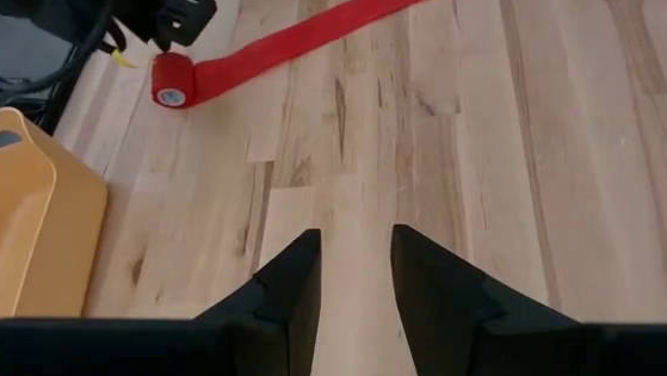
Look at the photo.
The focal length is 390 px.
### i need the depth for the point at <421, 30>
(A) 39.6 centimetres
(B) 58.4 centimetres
(A)

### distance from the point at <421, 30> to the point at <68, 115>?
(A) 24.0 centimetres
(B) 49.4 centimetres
(B)

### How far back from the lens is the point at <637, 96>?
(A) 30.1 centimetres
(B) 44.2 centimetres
(A)

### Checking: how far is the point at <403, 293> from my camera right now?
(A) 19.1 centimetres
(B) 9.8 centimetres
(B)

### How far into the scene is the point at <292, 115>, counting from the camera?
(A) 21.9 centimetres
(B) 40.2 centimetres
(B)

